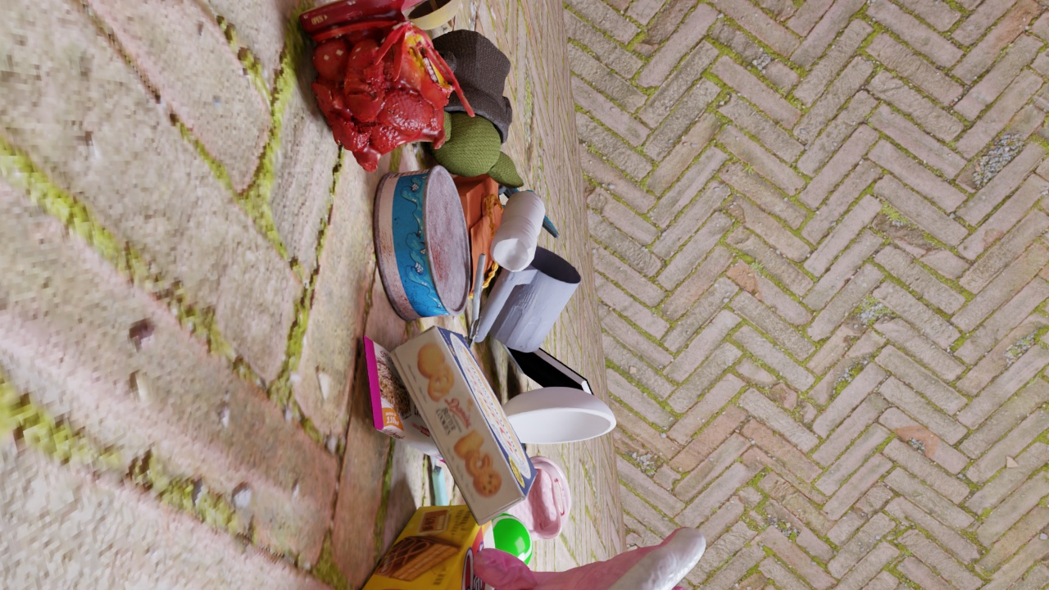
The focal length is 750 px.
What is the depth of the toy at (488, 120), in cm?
77.1
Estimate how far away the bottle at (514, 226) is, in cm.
78.8
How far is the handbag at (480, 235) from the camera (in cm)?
81.6
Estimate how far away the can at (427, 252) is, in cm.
64.9
